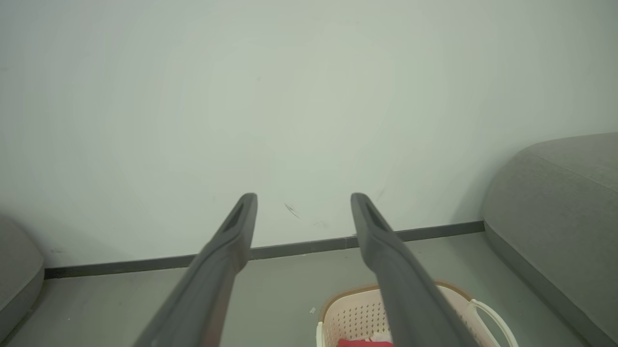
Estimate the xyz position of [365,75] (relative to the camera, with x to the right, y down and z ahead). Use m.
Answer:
(0.122, -0.197, 0.514)

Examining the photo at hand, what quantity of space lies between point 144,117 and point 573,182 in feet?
2.93

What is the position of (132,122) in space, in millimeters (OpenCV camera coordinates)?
(-397, -100, 522)

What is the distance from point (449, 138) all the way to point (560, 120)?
0.31 m

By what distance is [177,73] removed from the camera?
48.4cm

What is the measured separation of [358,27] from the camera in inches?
18.48

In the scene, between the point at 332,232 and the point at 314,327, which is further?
the point at 332,232

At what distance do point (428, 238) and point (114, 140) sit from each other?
90.4 cm

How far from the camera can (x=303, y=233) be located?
28.31 inches

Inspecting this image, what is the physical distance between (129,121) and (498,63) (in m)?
0.84

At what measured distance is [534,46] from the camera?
1.655 ft

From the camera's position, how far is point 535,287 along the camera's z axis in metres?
0.54

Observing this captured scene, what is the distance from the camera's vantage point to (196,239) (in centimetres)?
69.8

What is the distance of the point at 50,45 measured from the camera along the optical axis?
0.43 meters

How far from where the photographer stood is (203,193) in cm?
62.3

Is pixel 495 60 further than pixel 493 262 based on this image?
No

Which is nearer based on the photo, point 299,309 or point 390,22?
point 390,22

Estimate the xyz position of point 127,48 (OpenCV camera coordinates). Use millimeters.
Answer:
(-359, -235, 454)

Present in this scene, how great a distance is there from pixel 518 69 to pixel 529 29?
8.4 centimetres

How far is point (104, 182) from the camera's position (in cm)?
58.6

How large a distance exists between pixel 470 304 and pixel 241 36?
25.90 inches
